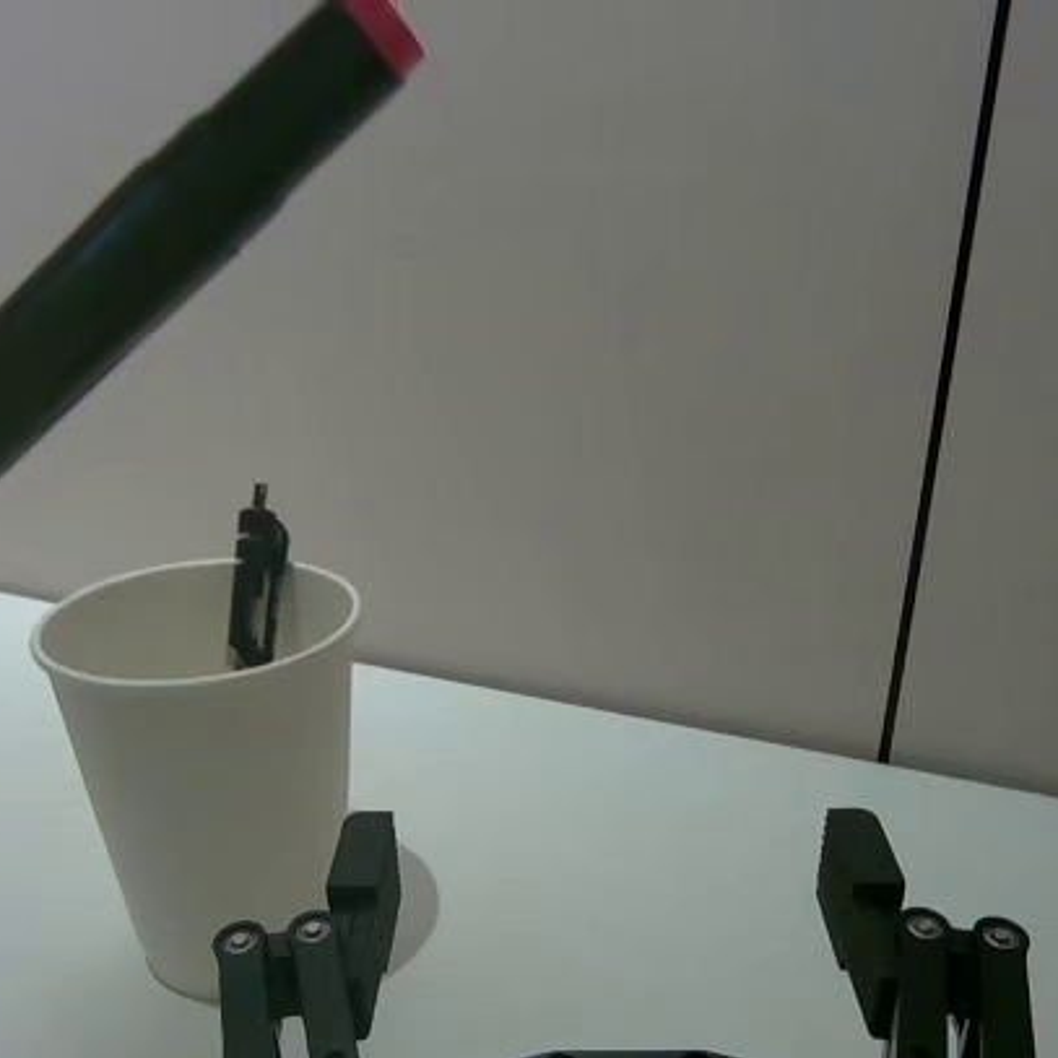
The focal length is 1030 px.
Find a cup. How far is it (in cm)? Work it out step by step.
Pixel: (214, 768)
Endpoints: (97, 812), (350, 719)
Size in pixels = √((350 - 97)² + (812 - 719)²) = 270 px
True size ≈ 7.2 cm
Depth = focal length × true size / size in pixels = 1030 × 7.2 / 270 = 27.5 cm
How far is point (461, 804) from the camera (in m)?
0.404
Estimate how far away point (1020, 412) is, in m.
0.367
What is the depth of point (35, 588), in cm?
59.4
